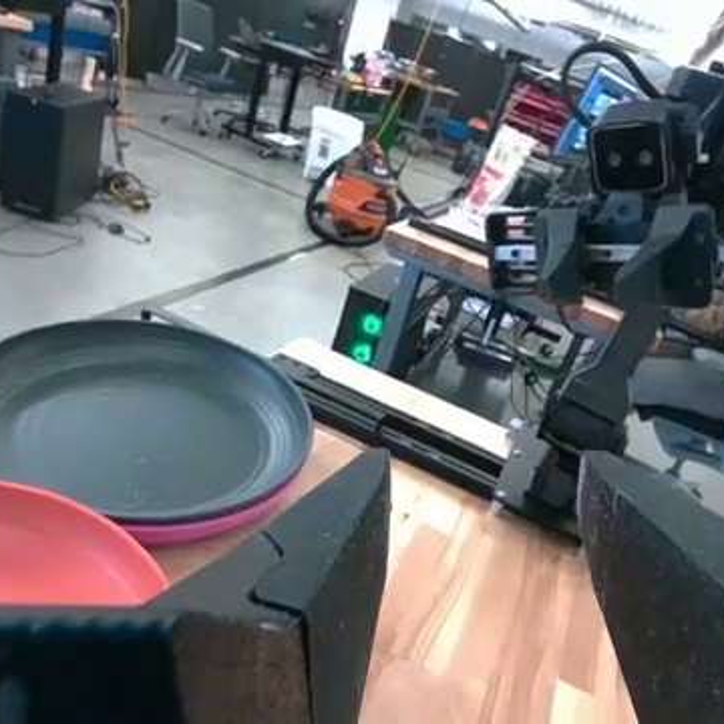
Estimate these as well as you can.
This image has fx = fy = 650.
From the jaws, how far left or right is the magenta pink plate at (222, 527), in centimetres?
=> 12.1 centimeters left
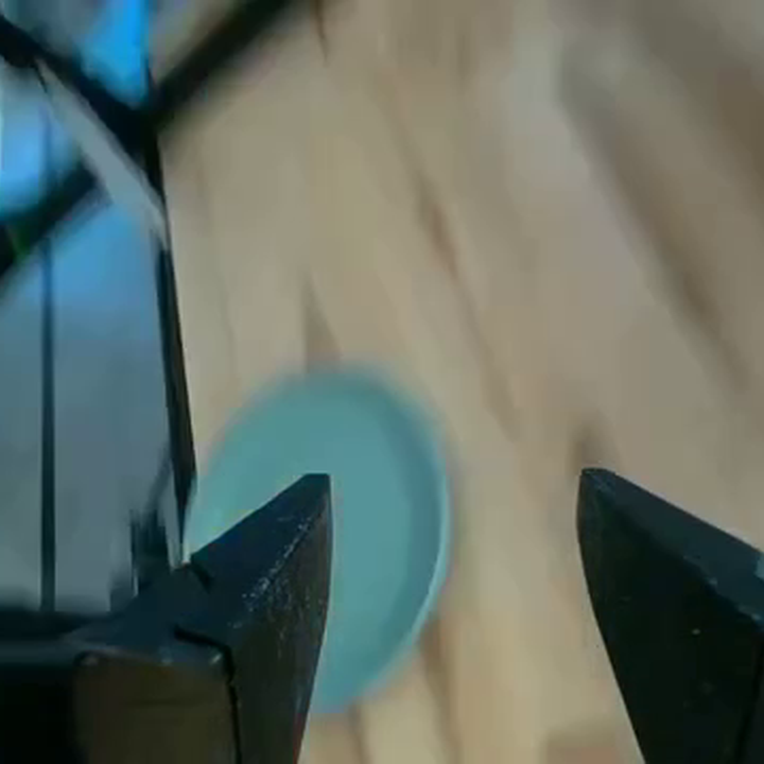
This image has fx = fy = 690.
From the jaws, how far left or right is the teal plate at (357, 521), in centimetres?
=> 3.0 centimeters left
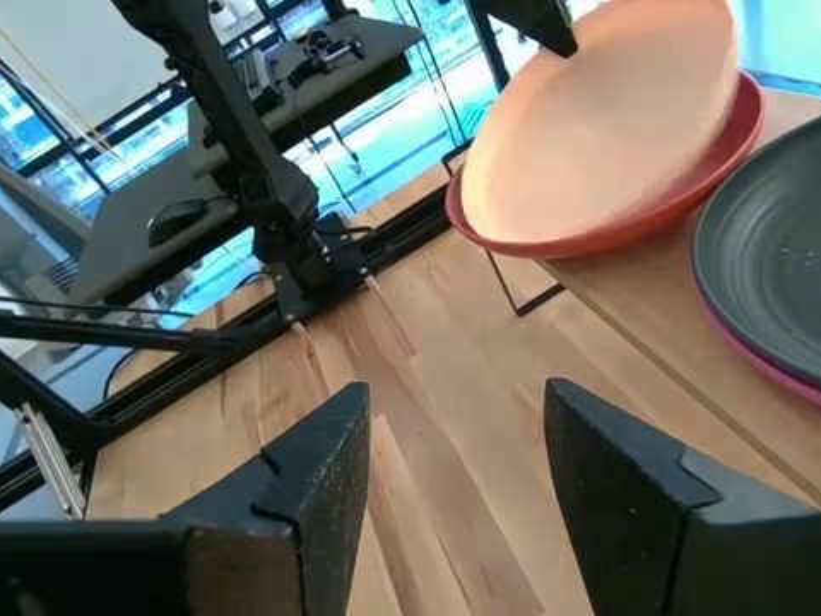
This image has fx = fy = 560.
From the jaws, how far left or right is the magenta pink plate at (806, 387), in centimetres?
=> 13.6 centimeters right
